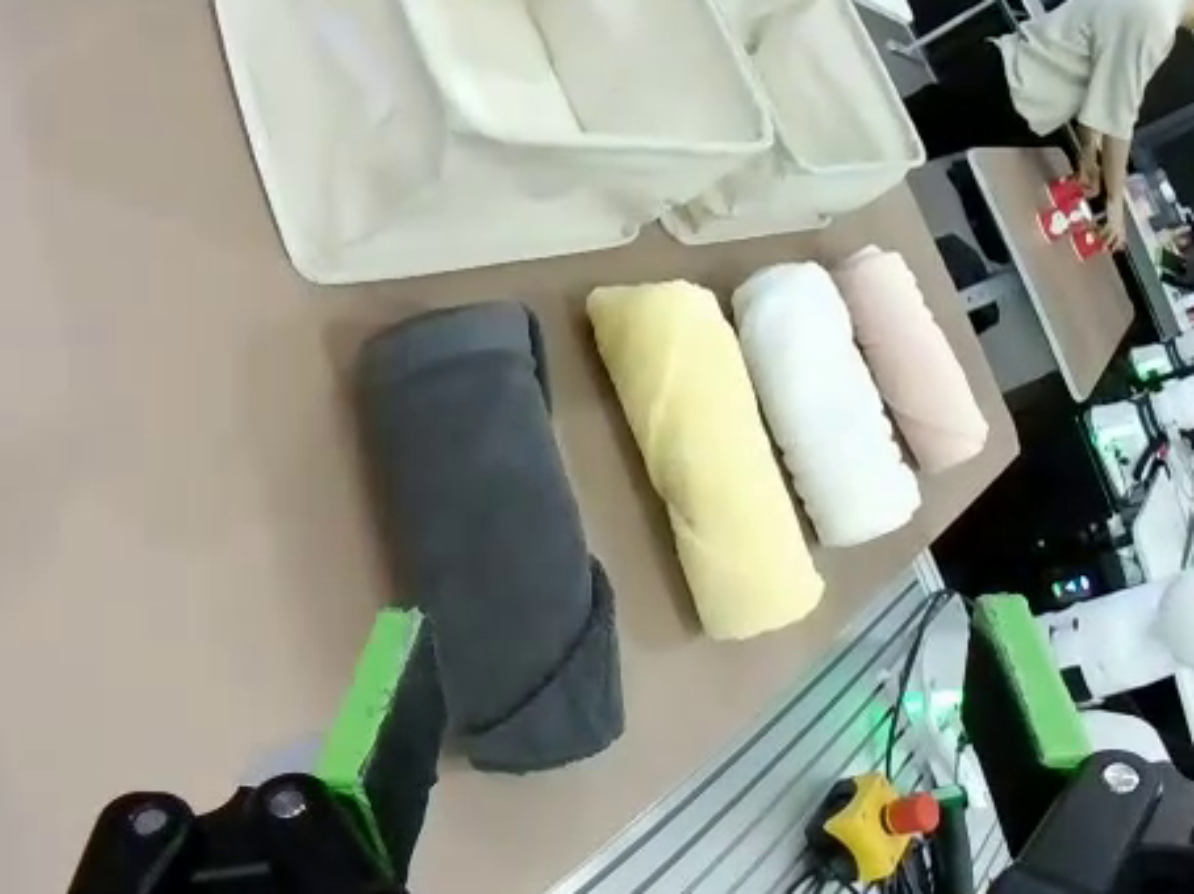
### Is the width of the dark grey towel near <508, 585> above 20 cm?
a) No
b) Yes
a) No

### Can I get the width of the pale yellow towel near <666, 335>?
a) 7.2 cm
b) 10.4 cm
a) 7.2 cm

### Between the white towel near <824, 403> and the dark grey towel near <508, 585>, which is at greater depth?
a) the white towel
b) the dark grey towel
a) the white towel

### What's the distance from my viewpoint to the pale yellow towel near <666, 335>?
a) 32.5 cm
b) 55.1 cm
b) 55.1 cm

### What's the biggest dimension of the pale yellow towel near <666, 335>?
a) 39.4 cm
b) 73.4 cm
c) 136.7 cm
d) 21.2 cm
d) 21.2 cm

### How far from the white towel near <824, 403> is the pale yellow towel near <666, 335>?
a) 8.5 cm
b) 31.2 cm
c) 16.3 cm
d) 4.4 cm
c) 16.3 cm

